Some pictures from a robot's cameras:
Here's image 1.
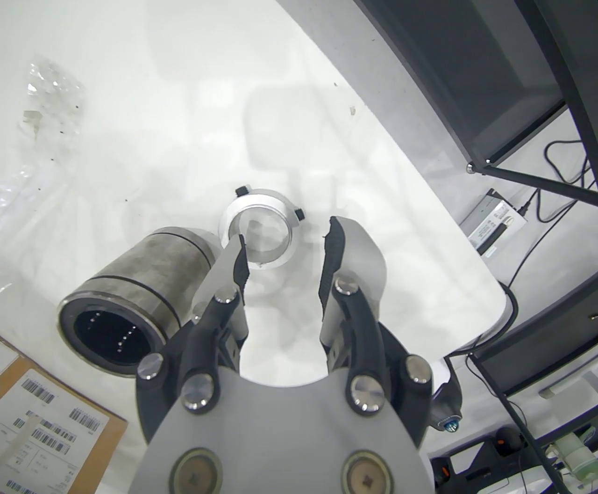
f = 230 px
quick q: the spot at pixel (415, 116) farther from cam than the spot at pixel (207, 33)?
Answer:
yes
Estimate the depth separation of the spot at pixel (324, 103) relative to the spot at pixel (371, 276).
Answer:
1.0 inches
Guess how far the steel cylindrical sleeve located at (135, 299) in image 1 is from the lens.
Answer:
3.5 inches
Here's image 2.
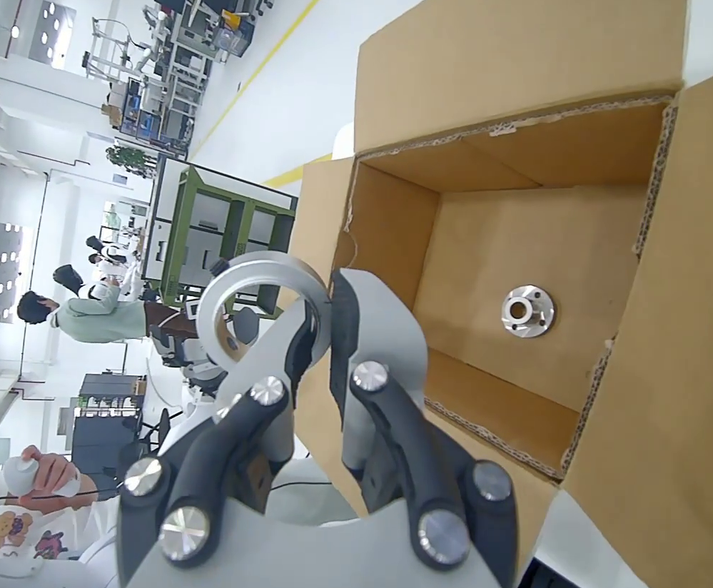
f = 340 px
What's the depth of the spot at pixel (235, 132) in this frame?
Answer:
148.9 inches
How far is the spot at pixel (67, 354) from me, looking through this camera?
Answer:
214.4 inches
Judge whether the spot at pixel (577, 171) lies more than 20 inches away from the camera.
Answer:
no
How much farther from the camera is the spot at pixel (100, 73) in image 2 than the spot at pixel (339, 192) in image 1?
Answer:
191.4 inches
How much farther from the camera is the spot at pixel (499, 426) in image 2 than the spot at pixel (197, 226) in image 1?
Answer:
4.9 inches
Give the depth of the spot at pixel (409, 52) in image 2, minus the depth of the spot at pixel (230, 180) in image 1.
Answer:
7.8 inches
